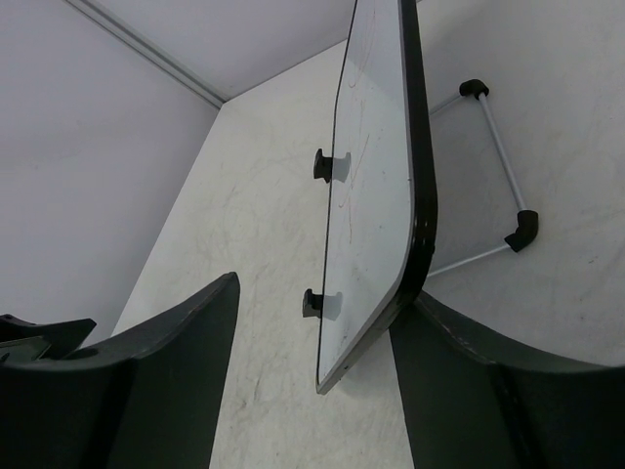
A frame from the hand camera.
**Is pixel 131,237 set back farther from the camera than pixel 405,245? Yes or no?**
yes

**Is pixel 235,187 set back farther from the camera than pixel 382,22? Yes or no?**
yes

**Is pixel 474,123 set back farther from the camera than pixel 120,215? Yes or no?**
no

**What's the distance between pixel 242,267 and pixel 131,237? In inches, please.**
17.1 inches

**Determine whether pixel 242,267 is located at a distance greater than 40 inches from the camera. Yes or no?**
no

